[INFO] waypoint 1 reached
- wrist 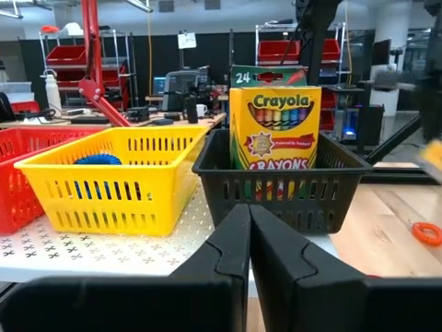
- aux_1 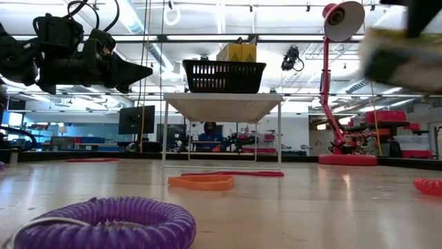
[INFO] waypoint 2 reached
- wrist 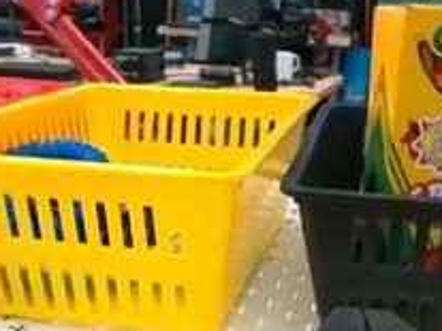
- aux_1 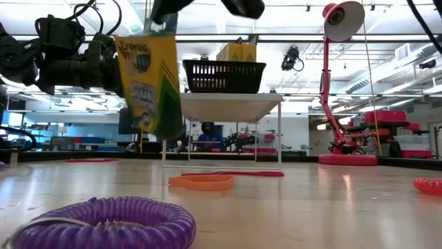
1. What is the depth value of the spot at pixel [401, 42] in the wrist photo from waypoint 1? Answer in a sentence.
In camera coordinates, the spot at pixel [401, 42] in the wrist photo from waypoint 1 has a depth of 159.1 in.
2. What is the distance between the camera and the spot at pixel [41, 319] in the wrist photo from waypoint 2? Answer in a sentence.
The scene depth at the spot at pixel [41, 319] in the wrist photo from waypoint 2 is 9.0 in.
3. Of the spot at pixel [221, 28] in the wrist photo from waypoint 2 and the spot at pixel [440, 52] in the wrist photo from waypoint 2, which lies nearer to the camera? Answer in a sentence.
Measured from the camera, the closer of the spot at pixel [221, 28] in the wrist photo from waypoint 2 and the spot at pixel [440, 52] in the wrist photo from waypoint 2 is the spot at pixel [440, 52] in the wrist photo from waypoint 2.
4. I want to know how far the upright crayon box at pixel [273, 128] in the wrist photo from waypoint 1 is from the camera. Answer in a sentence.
The estimated depth of the upright crayon box at pixel [273, 128] in the wrist photo from waypoint 1 from the camera is 9.6 in.
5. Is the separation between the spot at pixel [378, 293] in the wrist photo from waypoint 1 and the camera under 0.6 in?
no
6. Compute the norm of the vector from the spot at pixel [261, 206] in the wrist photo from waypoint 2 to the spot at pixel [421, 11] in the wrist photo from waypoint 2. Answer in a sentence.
Taking depth into account, the spot at pixel [261, 206] in the wrist photo from waypoint 2 and the spot at pixel [421, 11] in the wrist photo from waypoint 2 are 3.3 in apart.
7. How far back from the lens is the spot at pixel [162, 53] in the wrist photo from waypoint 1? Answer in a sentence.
The spot at pixel [162, 53] in the wrist photo from waypoint 1 appears at a camera distance of 180.5 in.
